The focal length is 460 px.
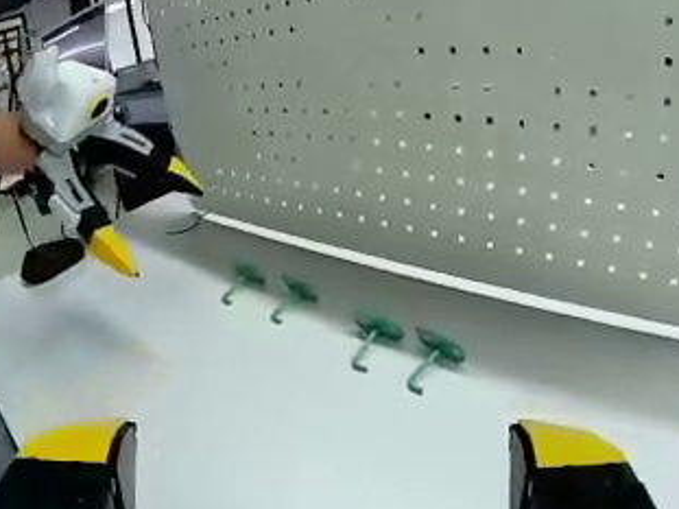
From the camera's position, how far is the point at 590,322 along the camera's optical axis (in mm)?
334

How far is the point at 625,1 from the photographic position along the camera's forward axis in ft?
0.701

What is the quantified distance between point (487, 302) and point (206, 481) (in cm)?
26.2

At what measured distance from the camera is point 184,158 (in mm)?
585

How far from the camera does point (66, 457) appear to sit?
8.3cm

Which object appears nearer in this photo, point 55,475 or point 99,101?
point 55,475

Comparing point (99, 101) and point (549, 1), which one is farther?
point (99, 101)

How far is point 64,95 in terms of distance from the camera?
309 millimetres

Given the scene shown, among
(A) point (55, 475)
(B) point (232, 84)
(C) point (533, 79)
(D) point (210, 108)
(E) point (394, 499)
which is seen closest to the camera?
(A) point (55, 475)

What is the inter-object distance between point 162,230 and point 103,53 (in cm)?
39.3

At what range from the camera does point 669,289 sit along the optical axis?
0.282 m

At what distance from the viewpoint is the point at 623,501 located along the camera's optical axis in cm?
6.9

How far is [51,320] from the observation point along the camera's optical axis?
429 millimetres

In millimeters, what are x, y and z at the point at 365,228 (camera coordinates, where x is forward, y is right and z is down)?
(441, 25, -25)

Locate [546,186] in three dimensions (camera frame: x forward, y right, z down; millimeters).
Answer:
(312, 152, -47)

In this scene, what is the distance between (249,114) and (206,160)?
119mm

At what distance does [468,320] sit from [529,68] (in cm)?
20.0

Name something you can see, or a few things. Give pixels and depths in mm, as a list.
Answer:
- green hooks (374, 333): 361 mm
